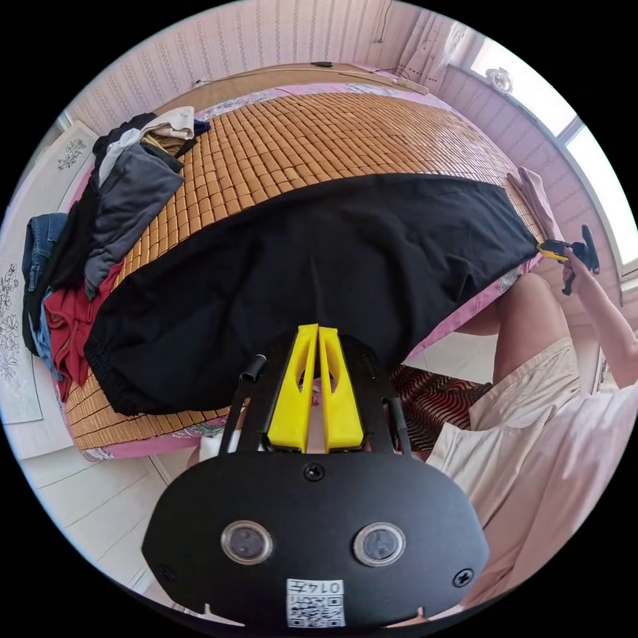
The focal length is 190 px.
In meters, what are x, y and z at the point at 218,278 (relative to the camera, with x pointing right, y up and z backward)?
(-0.156, 0.073, -0.255)

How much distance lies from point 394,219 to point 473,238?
198 mm

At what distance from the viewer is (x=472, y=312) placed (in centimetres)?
32.8

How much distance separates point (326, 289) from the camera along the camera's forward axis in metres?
0.264

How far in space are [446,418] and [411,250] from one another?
0.378 m

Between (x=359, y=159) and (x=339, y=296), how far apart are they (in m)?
0.357

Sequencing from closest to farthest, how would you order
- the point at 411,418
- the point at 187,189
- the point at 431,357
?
the point at 187,189 → the point at 411,418 → the point at 431,357

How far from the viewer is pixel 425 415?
0.417m

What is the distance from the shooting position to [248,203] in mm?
292

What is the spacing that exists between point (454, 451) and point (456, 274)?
30.3 cm

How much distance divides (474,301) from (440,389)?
26.8cm

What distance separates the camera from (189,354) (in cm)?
23.6

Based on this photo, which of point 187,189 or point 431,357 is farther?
point 431,357

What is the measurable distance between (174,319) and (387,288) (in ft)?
1.101

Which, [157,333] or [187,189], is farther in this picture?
[187,189]

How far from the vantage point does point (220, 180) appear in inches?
11.73

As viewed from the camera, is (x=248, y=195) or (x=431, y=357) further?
(x=431, y=357)

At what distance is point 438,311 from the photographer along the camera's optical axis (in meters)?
0.284

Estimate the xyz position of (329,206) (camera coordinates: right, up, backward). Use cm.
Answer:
(1.4, 20.2, -27.9)

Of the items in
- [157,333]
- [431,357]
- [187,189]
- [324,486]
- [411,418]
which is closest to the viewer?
[324,486]

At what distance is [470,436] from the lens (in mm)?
214

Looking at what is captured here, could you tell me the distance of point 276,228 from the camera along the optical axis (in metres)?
0.269

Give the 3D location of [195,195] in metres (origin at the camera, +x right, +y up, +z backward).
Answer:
(-0.271, 0.282, -0.292)
